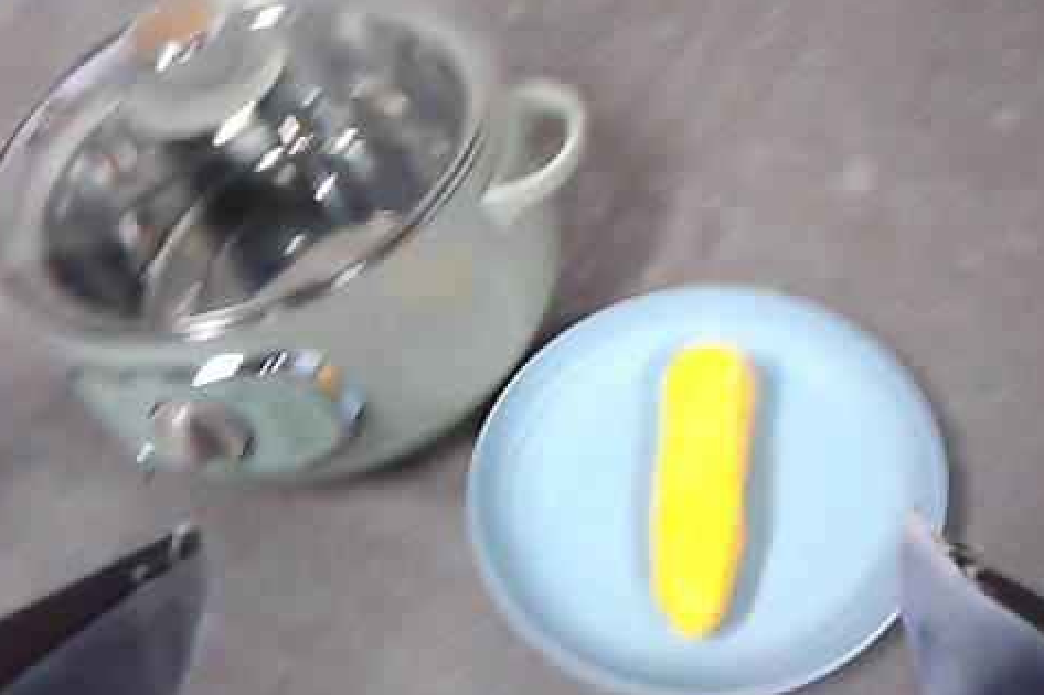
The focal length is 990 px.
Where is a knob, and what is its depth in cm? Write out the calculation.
Location: (197, 431)
Edges: (151, 433), (252, 433)
Apparent span = 252 - 151 = 101 px
True span ~ 4.4 cm
Depth = focal length * true span / apparent span = 990 * 4.4 / 101 = 43.1 cm
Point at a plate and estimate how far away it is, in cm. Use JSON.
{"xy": [848, 453], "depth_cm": 43.5}
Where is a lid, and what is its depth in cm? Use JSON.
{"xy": [274, 122], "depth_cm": 53.7}
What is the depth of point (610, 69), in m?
0.625
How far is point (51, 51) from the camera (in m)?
0.778
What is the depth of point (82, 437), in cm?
53.8
